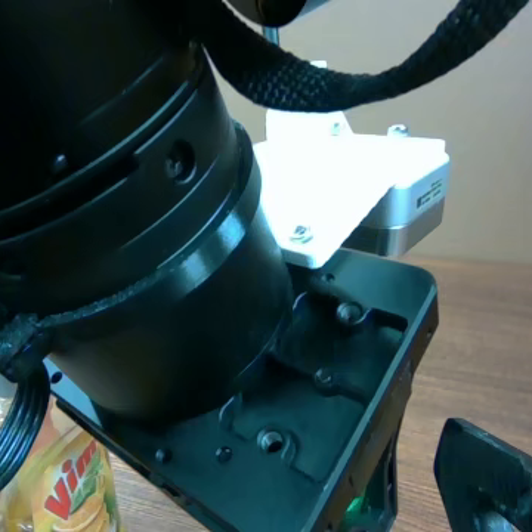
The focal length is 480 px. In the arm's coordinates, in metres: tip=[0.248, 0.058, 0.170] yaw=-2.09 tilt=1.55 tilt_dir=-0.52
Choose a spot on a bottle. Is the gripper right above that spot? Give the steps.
Bottle: pixel (56, 497)
Spot straight below the gripper: (203, 440)
Error right in the image: about -0.063 m
Error up in the image: about 0.064 m, after correcting for the viewing angle (in raw pixels, the point is below the landing spot)
Image right, in the arm's axes = (cos(yaw), sin(yaw)) = (cos(-2.09), sin(-2.09)) = (-0.496, -0.868)
Image up, in the arm's axes = (-sin(yaw), cos(yaw)) = (0.868, -0.496)
Move = error right * image right + error up * image up = -0.063 * (-0.496, -0.868) + 0.064 * (0.868, -0.496) = (0.087, 0.023) m
Goal = tip + move = (0.248, 0.058) + (0.087, 0.023) = (0.335, 0.081) m
Length of the move = sqrt(0.087^2 + 0.023^2) = 0.090 m
Lined up (within 0.02 m)? 0.090 >= 0.02, so no
